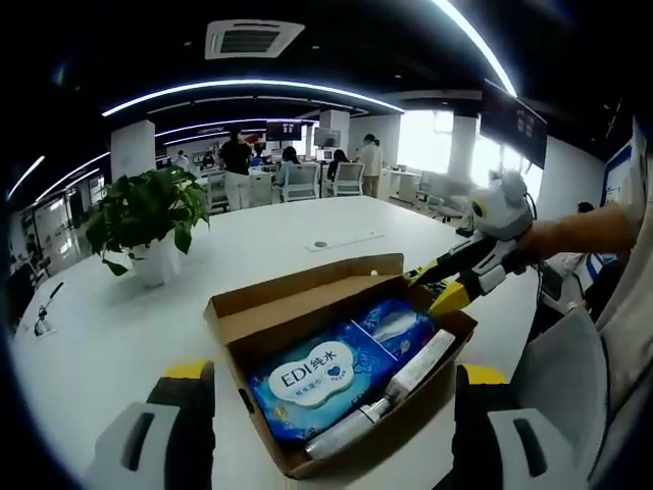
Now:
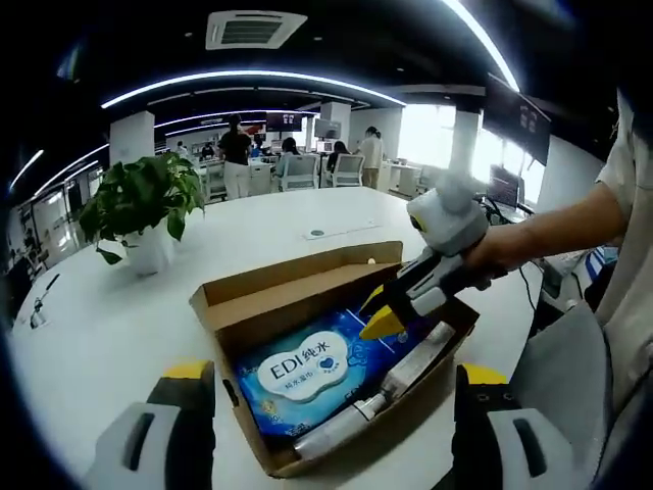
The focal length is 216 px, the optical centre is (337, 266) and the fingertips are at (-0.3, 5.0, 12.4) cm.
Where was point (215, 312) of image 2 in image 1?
[226, 325]
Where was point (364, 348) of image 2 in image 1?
[369, 357]
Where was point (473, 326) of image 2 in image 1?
[472, 332]
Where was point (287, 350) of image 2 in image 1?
[296, 360]
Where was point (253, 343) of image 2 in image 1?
[264, 354]
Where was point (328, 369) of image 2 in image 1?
[335, 376]
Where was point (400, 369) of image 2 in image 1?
[403, 374]
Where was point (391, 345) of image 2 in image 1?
[394, 353]
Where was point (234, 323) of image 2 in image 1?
[245, 335]
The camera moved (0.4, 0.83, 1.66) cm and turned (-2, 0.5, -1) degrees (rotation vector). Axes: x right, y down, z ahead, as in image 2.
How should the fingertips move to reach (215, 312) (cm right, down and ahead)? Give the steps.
Same point in image 1: (226, 325)
Lens distortion: too large to triangulate
Estimated depth ≈ 26.1 cm
Right of the camera ≈ -16.9 cm
Down from the camera ≈ 6.4 cm
From the fingertips = (right, down, depth) - fingertips = (-16.9, 6.4, 26.1) - (-0.3, 5.0, 12.4) = (-16.6, 1.4, 13.7) cm
Would closing now pinch that exact spot? no
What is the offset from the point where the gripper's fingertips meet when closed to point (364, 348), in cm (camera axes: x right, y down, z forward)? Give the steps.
Same point in image 1: (369, 357)
Lens distortion: small
With the camera's turn undone = (369, 357) rotated by (2, -0.5, 1) degrees = (365, 349)
Shift in x = 365 - 364 = 1 px, too small to triangulate
Estimated depth ≈ 24.0 cm
Right of the camera ≈ 3.3 cm
Down from the camera ≈ 9.6 cm
From the fingertips = (right, down, depth) - fingertips = (3.3, 9.6, 24.0) - (-0.3, 5.0, 12.4) = (3.6, 4.6, 11.6) cm
Would closing now pinch that exact spot? no
